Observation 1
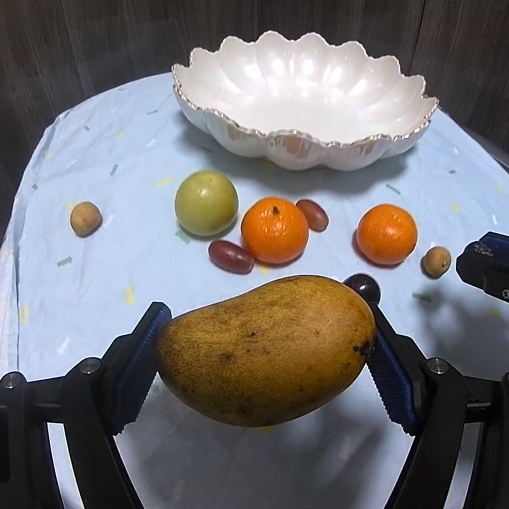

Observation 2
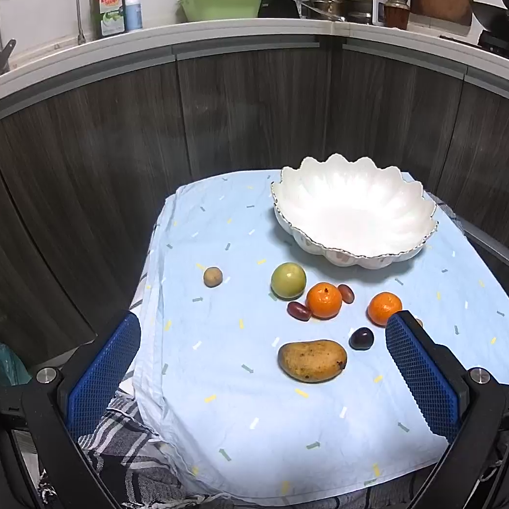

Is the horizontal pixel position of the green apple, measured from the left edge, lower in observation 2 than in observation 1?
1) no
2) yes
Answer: 1
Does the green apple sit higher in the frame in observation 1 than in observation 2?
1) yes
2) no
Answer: 1
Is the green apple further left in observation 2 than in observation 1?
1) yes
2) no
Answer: 2
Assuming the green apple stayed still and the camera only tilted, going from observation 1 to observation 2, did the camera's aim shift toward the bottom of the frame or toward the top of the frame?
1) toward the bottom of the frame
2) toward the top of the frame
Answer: 2
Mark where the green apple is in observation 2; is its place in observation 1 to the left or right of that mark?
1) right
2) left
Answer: 2
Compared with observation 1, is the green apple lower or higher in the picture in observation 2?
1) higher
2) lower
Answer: 2
